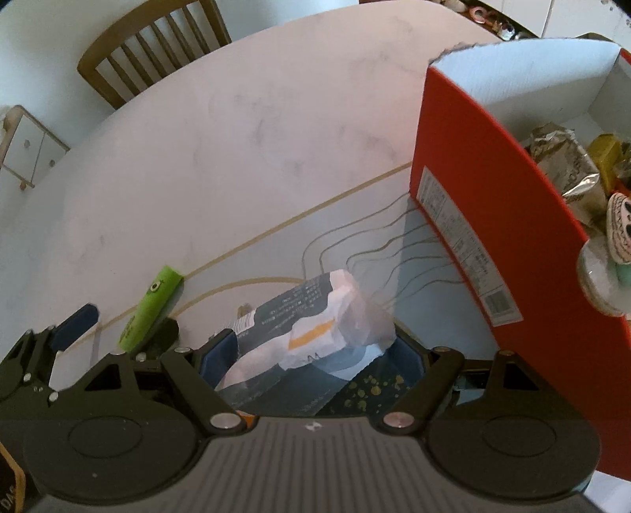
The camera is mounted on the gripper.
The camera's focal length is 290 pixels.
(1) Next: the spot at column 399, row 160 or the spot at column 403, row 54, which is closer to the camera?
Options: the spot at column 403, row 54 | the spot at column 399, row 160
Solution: the spot at column 399, row 160
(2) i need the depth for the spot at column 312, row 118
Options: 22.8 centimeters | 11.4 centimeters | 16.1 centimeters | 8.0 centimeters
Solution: 22.8 centimeters
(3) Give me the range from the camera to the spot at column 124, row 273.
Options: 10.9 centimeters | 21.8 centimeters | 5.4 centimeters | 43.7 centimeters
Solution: 21.8 centimeters
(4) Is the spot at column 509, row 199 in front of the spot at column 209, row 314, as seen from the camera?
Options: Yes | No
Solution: Yes
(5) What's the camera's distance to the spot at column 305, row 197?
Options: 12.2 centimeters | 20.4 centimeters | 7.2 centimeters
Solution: 20.4 centimeters
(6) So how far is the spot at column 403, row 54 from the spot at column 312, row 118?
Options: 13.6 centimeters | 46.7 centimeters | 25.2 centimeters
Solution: 13.6 centimeters
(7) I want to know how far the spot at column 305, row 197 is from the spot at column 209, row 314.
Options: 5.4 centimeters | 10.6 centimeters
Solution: 10.6 centimeters
